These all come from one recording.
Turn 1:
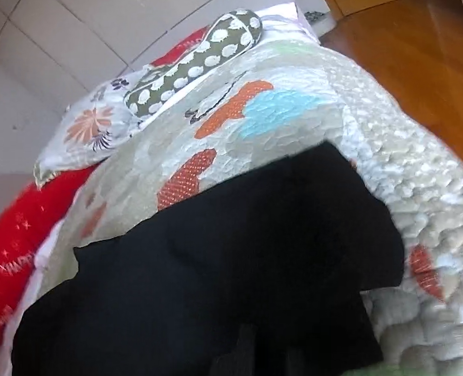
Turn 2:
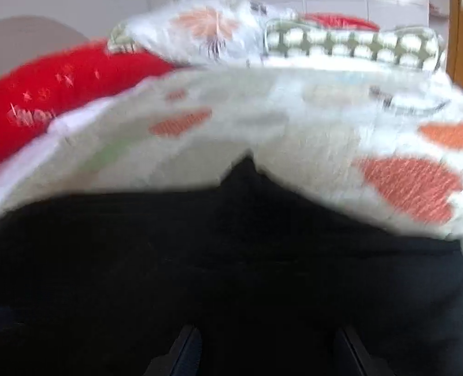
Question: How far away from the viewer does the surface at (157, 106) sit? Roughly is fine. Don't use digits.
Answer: four hundred eighty-seven millimetres

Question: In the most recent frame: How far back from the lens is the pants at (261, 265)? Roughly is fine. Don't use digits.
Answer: one hundred forty-three millimetres

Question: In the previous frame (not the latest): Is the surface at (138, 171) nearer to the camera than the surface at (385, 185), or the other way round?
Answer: the surface at (385, 185)

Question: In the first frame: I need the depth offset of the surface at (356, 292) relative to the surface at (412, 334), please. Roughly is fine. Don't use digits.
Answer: twenty-three millimetres

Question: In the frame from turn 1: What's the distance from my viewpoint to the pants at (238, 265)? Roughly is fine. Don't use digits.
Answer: one hundred fifty-five millimetres

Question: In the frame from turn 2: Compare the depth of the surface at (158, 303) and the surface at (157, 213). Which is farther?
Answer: the surface at (157, 213)

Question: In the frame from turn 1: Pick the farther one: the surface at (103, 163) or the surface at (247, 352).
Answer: the surface at (103, 163)

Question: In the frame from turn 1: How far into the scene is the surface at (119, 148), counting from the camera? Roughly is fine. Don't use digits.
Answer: seven hundred eighty-seven millimetres

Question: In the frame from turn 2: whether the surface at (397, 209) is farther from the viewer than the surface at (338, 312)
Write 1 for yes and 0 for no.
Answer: 1

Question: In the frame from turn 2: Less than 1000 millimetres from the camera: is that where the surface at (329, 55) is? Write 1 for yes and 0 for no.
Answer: 1

